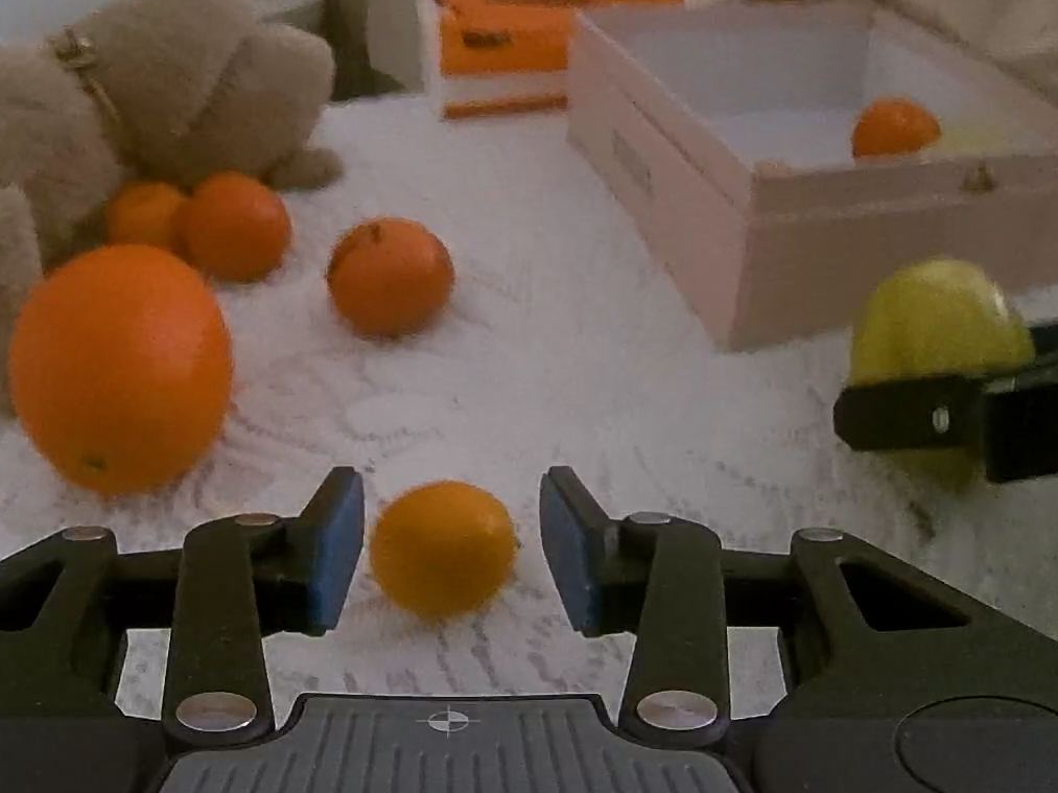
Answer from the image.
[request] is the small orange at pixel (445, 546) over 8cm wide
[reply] No.
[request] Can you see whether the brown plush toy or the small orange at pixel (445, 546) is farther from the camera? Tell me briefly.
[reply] That would be the brown plush toy.
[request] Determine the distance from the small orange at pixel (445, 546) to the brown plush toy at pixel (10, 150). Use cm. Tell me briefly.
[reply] Around 23.2cm, point to point.
